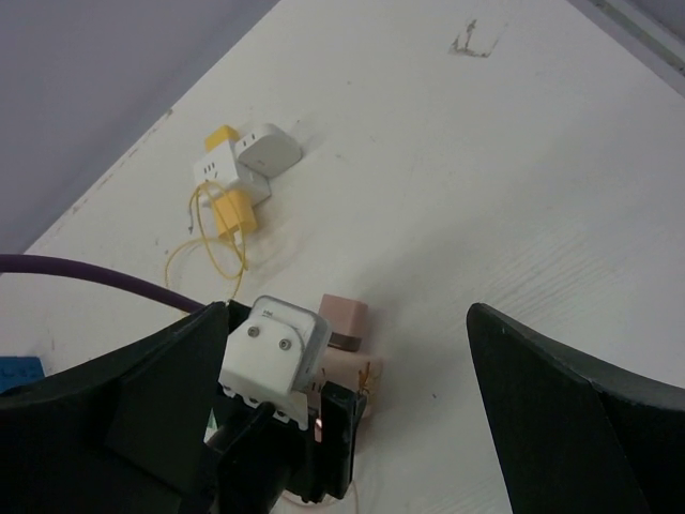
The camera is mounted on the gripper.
Q1. I want to know how far pixel (131, 222) is from the camera. A rough figure will do.
A1. 607 mm

Q2. Pixel (654, 127) or pixel (63, 36): which one is farther away from the camera?
A2. pixel (63, 36)

Q3. Find which of pixel (501, 376) and pixel (447, 150) lies farther from the camera.
A3. pixel (447, 150)

